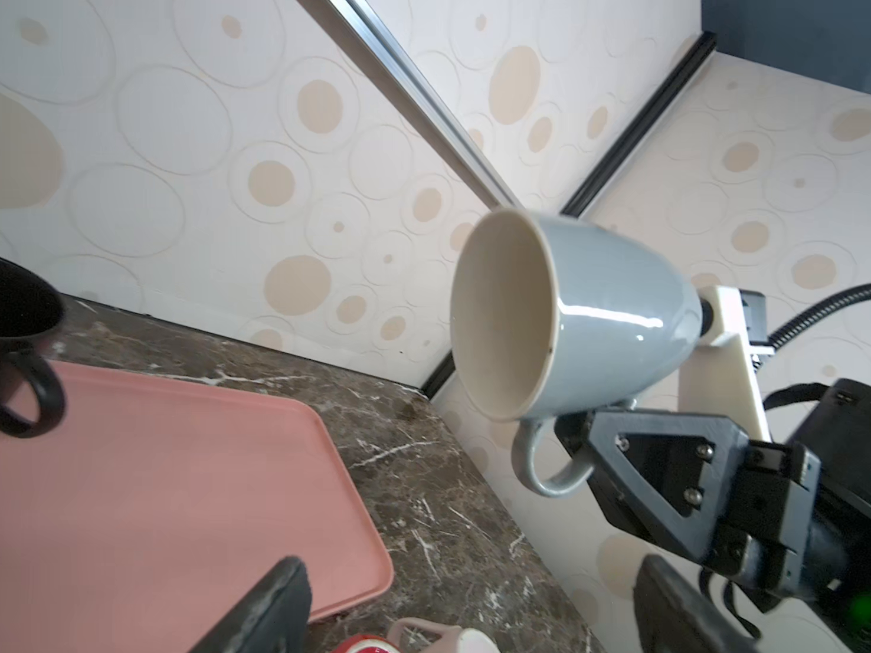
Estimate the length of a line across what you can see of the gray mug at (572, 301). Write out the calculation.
Actual size: about 8.9 cm
Opposite edges: (481, 412), (625, 238)
Apparent size = sqrt((625 - 481)^2 + (412 - 238)^2) = 226 px
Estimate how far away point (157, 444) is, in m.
0.366
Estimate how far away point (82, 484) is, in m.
0.298
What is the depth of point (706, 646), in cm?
6.7
